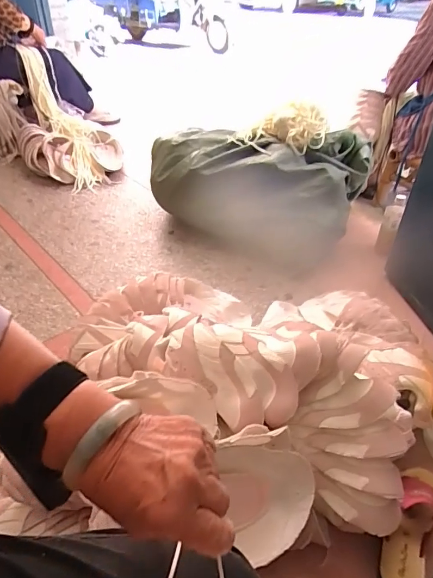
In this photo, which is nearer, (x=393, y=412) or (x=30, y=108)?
(x=393, y=412)

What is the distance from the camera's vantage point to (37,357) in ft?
0.890

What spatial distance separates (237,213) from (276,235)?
0.161 meters

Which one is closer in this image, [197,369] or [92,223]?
[197,369]

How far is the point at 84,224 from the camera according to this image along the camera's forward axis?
1.513m

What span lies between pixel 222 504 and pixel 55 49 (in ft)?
7.255

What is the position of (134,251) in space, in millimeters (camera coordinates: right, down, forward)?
(-275, -126, 1371)

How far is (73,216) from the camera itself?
1529mm

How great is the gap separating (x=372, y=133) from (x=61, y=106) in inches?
57.79

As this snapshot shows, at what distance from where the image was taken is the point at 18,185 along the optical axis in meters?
1.702

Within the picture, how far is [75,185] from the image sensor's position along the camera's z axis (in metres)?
1.701

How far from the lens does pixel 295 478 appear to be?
619 mm

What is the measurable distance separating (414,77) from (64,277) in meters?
1.361

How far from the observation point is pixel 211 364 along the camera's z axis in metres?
0.656

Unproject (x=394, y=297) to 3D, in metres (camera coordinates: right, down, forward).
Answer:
(0.528, 0.025, 1.217)

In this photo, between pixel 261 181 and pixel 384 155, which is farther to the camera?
pixel 384 155

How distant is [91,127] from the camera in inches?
76.52

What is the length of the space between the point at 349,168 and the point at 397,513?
107.0 centimetres

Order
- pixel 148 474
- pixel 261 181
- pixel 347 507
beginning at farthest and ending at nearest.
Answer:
1. pixel 261 181
2. pixel 347 507
3. pixel 148 474

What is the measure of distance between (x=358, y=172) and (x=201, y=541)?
1342mm

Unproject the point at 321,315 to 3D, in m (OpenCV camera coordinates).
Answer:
(0.283, 0.071, 1.109)

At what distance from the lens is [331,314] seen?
3.477ft

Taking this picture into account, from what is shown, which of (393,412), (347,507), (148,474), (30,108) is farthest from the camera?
(30,108)
